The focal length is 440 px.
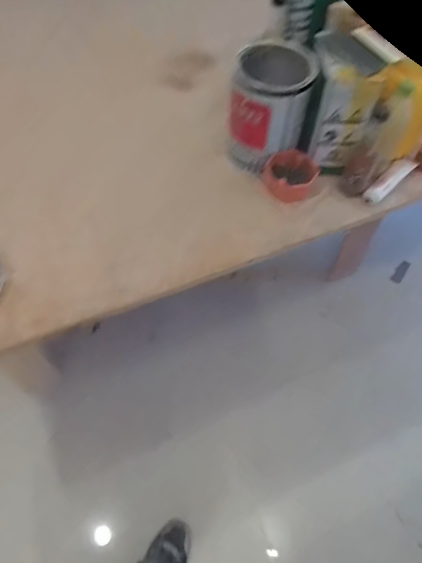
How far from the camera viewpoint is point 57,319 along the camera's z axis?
2.513 feet

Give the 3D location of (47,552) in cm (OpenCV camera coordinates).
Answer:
(-48.0, 79.3, 129.6)

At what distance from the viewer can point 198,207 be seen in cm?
89.9

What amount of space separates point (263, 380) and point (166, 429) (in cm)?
37.8

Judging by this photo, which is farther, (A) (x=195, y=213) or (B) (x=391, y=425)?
(B) (x=391, y=425)

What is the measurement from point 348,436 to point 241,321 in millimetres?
533

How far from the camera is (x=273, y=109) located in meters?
0.840

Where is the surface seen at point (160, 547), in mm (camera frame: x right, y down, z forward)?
(-133, 705, 1174)

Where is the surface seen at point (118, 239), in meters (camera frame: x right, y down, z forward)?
(-0.183, -0.083, 0.869)

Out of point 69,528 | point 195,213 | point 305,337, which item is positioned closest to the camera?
point 195,213

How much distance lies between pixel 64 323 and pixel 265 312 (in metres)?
1.017

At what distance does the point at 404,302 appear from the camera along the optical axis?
5.400 feet

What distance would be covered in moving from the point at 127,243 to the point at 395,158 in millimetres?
599

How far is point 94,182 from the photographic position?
0.900 metres

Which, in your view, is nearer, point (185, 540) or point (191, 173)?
point (191, 173)

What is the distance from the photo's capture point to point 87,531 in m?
1.337

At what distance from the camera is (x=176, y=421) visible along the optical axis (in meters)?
1.502

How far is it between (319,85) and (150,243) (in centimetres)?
43.7

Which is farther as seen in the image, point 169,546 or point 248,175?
point 169,546

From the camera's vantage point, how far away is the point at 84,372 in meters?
1.526

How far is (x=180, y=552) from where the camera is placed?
117.9cm

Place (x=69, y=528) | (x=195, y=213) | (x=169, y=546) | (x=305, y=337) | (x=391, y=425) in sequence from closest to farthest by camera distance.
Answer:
(x=195, y=213)
(x=169, y=546)
(x=69, y=528)
(x=391, y=425)
(x=305, y=337)

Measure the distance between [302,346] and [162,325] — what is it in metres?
0.522
